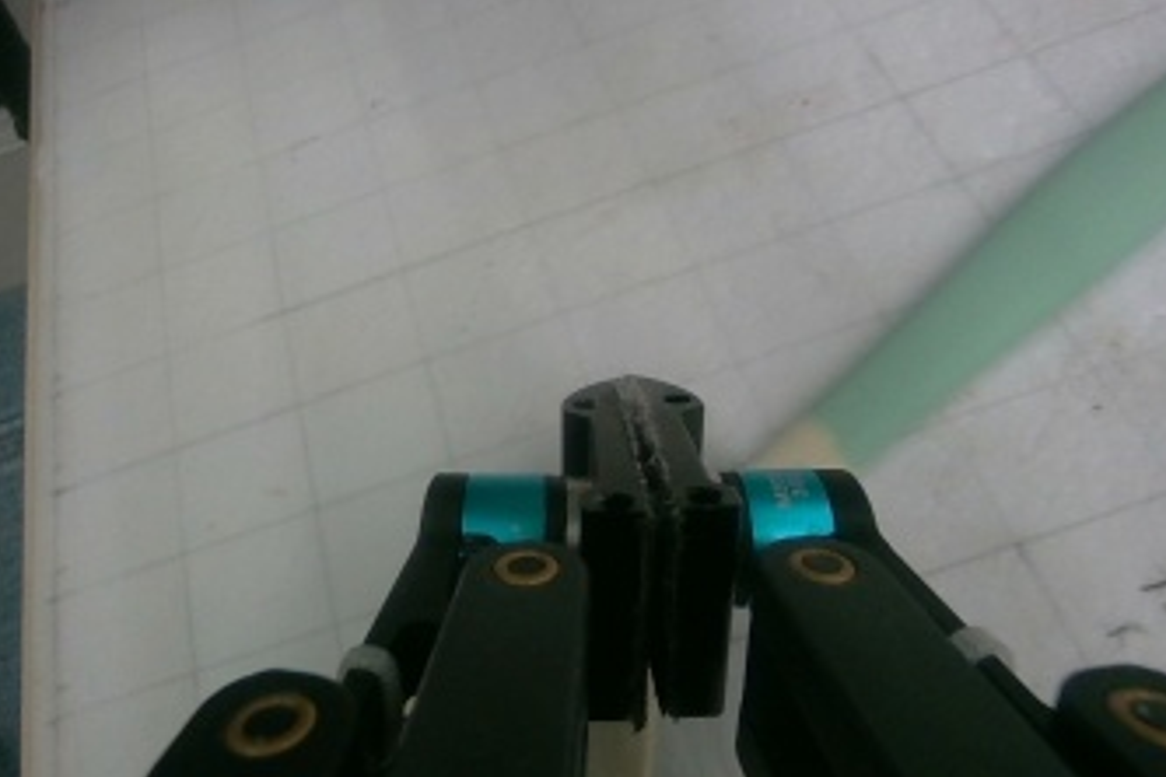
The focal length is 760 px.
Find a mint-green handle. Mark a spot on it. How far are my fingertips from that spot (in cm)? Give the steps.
Where the fingertips would meet: pixel (608, 460), depth ≈ 11.2 cm
Mint-green handle: pixel (1146, 162), depth ≈ 11.6 cm
Ahead = object depth - fingertip depth = 11.6 - 11.2 = 0.4 cm
Right of the fingertips ≈ 8.3 cm
Down from the fingertips ≈ -4.5 cm
Distance = √(ahead² + right² + down²) = √(0.4² + 8.3² + (-4.5)²) = 9.4 cm
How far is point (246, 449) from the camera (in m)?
0.131
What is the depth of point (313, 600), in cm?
11.8
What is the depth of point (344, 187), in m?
0.152
